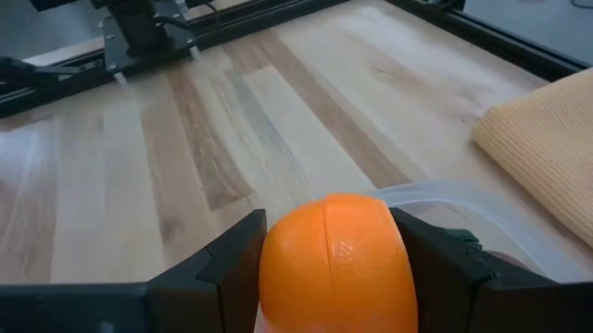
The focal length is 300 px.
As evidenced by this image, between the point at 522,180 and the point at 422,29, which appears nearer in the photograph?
the point at 522,180

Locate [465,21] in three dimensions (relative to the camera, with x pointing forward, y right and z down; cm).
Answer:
(37.9, 21.2, -18.7)

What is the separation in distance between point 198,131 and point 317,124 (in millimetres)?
128

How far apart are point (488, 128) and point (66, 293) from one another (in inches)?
11.03

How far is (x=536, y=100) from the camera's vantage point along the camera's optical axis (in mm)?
236

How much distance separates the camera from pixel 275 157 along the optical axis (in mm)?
286

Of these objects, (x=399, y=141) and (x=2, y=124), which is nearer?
(x=399, y=141)

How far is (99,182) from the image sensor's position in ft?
0.964

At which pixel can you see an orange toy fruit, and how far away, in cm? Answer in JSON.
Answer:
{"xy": [335, 264], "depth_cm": 7.6}

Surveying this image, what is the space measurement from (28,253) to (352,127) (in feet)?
1.003

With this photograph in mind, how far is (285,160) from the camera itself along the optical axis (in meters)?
0.282

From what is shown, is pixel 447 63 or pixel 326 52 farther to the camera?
pixel 326 52

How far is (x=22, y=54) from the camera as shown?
59.6 centimetres

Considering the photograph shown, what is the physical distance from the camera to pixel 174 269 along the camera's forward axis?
0.212 ft

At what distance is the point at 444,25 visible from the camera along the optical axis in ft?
1.315

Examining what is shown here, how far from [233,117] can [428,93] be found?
21.3 cm

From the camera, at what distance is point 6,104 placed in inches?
15.34

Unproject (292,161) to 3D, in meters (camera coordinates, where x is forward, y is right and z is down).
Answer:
(0.280, -0.005, -0.007)
